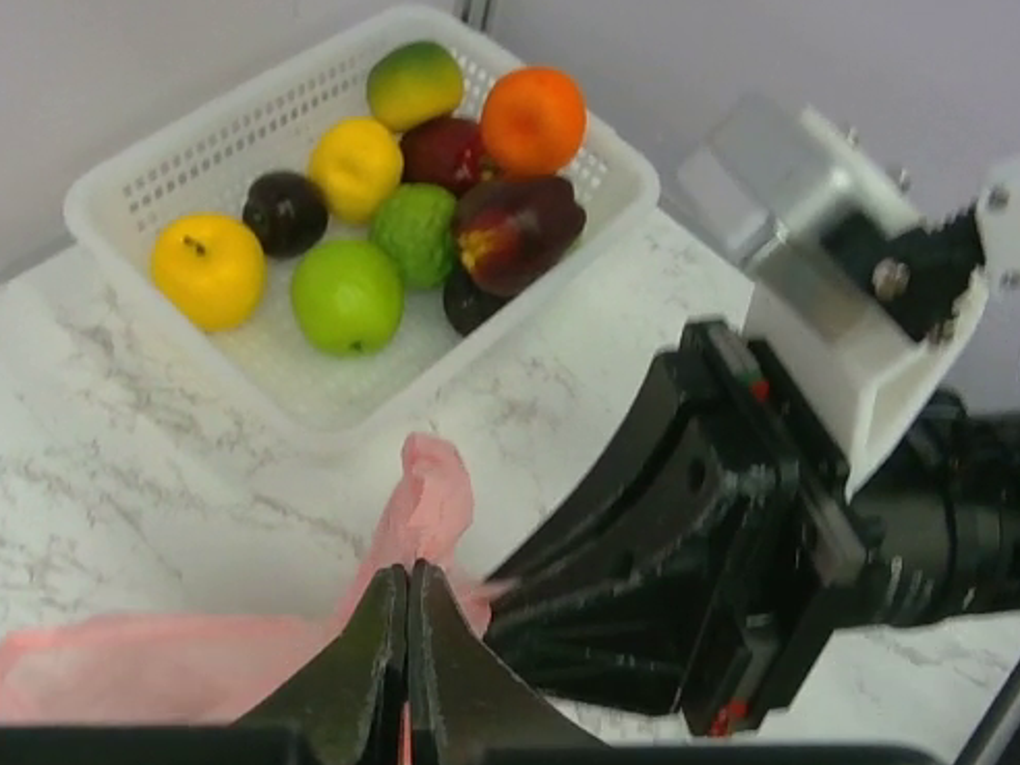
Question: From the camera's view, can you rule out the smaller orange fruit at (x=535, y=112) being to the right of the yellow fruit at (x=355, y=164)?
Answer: no

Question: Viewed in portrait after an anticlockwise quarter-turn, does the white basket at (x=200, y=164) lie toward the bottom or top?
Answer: bottom

